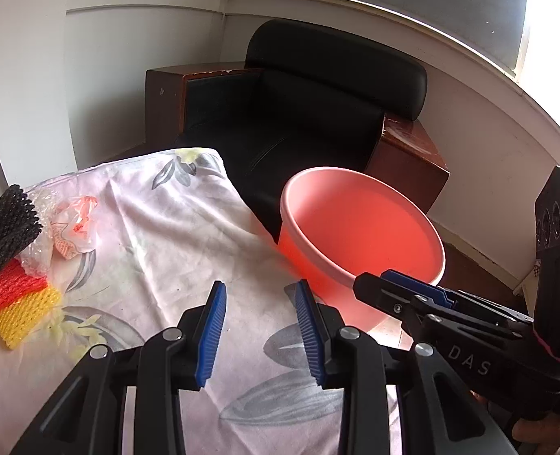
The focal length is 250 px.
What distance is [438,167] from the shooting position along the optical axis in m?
0.453

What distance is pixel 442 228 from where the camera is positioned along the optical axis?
123.8cm

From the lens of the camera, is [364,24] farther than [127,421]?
Yes

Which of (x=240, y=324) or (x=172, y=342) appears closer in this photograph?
(x=172, y=342)

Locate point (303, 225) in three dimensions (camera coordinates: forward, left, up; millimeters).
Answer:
(388, -36, 3)

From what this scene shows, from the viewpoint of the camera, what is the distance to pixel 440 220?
122.5 centimetres

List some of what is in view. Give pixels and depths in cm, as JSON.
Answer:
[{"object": "black armchair", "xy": [305, 111], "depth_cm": 93.7}, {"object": "floral cloth", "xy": [150, 258], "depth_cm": 22.1}]

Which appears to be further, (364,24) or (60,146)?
(364,24)

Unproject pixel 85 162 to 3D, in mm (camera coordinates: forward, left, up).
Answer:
(869, 886, 301)

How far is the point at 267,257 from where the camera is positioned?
0.245 m

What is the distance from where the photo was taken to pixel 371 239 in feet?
1.335

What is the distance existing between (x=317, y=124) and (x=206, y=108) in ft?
1.438

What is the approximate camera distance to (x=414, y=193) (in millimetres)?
506

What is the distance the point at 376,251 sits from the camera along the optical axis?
0.406 metres

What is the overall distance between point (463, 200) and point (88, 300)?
1.498 meters

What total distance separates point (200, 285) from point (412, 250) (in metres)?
0.295

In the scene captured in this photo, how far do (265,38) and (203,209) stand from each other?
40.88 inches

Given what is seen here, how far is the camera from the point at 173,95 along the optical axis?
62.3cm
